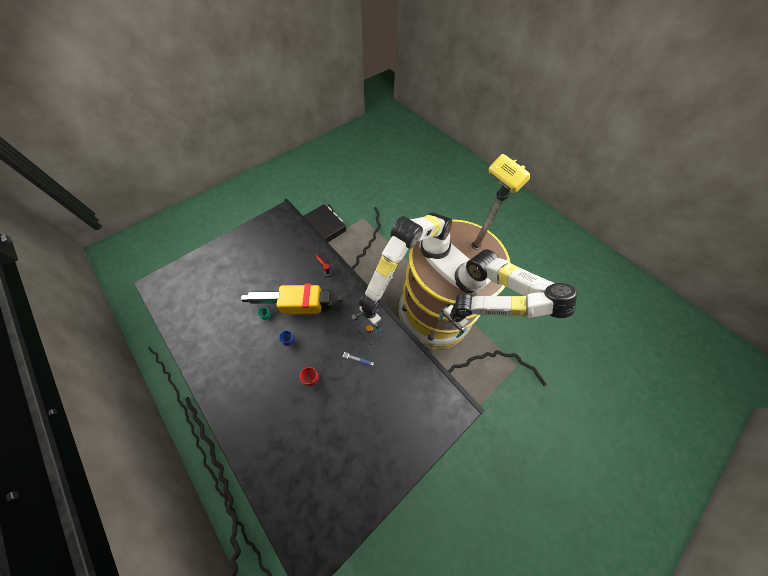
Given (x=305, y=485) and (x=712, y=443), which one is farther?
(x=712, y=443)

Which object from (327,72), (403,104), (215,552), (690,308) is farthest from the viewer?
(403,104)

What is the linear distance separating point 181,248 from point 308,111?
1995 millimetres

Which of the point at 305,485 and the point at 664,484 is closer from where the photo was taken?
the point at 305,485

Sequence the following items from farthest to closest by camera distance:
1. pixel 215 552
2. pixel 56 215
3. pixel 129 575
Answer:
pixel 56 215 > pixel 215 552 > pixel 129 575

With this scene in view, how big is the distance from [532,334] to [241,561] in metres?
2.520

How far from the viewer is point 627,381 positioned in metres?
2.245

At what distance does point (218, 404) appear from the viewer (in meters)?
1.373

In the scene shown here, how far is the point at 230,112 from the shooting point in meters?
2.714

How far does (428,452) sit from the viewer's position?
4.275 feet

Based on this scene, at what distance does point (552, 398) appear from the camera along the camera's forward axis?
217.1 cm

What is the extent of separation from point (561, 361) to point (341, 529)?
6.560ft

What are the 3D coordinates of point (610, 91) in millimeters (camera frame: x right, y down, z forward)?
(1724, -1496, 2187)

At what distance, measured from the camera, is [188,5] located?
6.766 ft

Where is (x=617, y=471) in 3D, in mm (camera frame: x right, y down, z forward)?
(1594, 1252, 1960)

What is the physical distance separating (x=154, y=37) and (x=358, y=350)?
2666 millimetres

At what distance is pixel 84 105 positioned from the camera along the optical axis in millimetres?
2064

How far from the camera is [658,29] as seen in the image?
1837 mm

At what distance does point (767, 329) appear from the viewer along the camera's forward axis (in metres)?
2.281

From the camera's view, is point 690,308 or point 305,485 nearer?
point 305,485

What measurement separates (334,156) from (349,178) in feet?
1.342

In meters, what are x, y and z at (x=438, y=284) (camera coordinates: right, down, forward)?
(0.297, -0.019, 1.565)

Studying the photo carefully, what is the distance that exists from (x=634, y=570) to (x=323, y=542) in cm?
195.9
